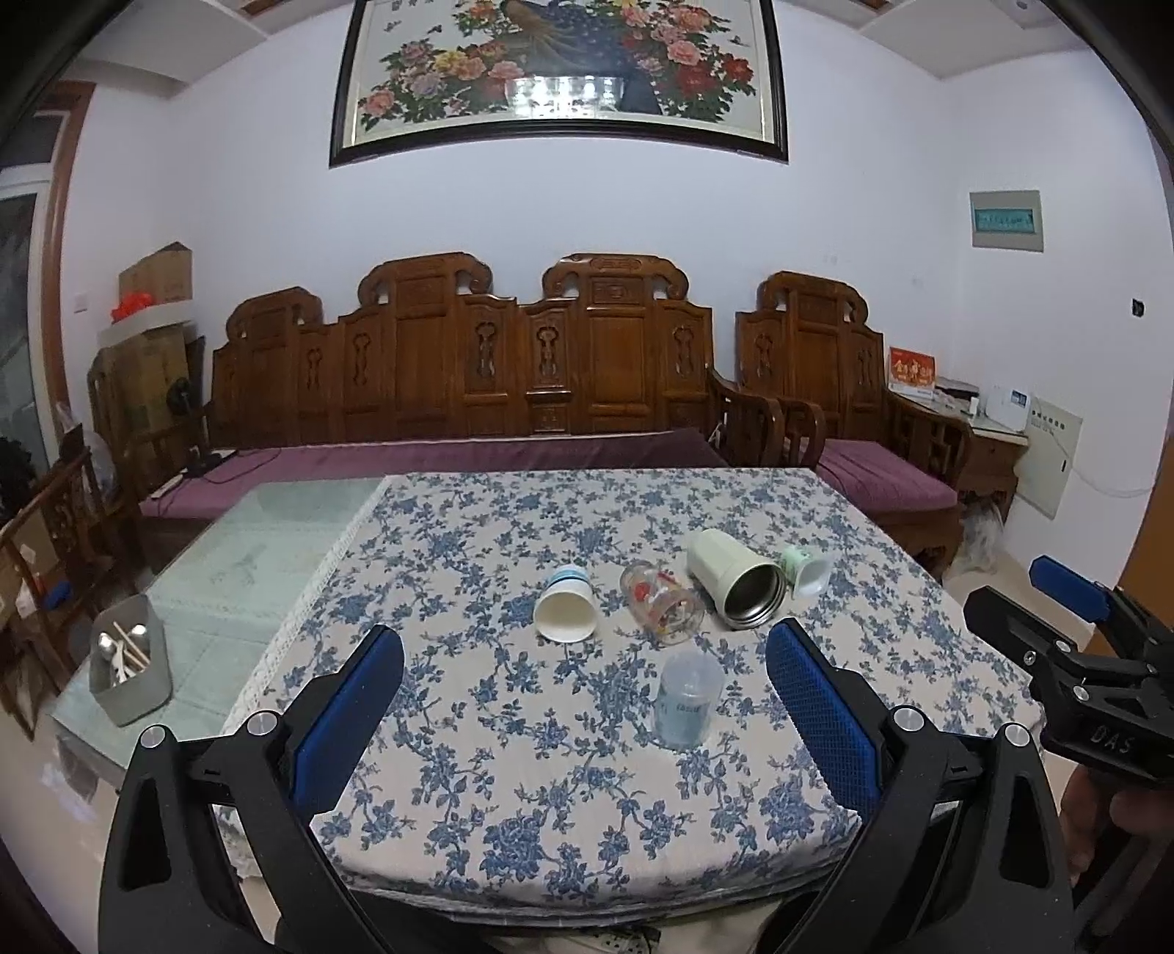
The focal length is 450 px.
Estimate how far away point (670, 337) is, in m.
1.535
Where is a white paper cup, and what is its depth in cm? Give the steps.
Pixel: (569, 607)
Opposite edges: (542, 592), (597, 619)
Size in the image = √((597 - 542)² + (619 - 592)²) = 61 px
Physical size ≈ 6.8 cm
Distance from the camera = focal length × physical size / size in the image = 450 × 6.8 / 61 = 50.2 cm
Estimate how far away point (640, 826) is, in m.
0.296
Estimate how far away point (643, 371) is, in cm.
155.7
